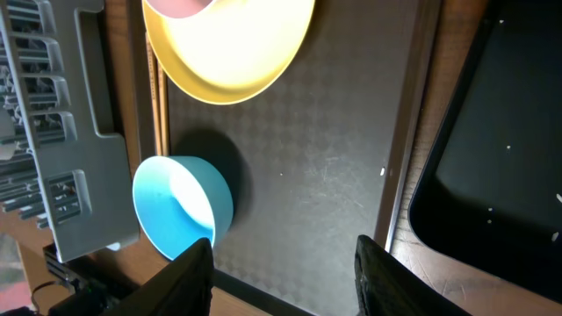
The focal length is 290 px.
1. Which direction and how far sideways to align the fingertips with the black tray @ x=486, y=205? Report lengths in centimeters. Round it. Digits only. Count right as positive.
14
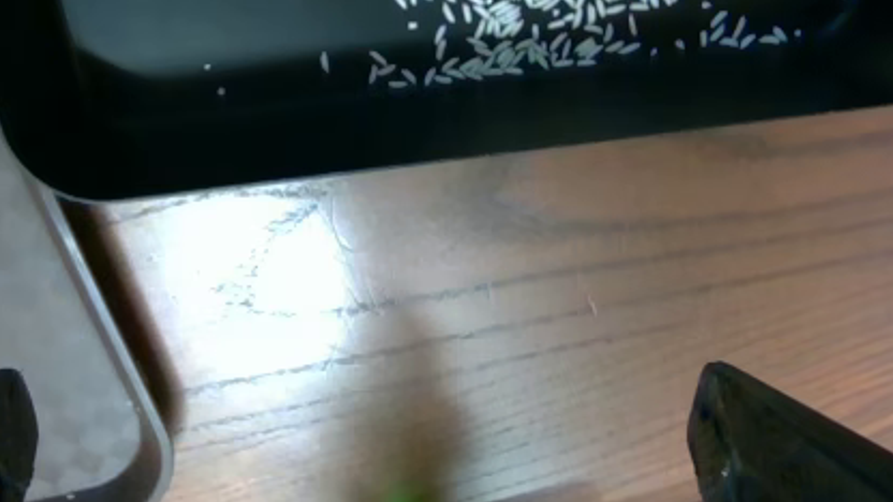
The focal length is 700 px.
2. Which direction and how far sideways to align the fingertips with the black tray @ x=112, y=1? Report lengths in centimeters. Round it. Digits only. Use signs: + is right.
-7
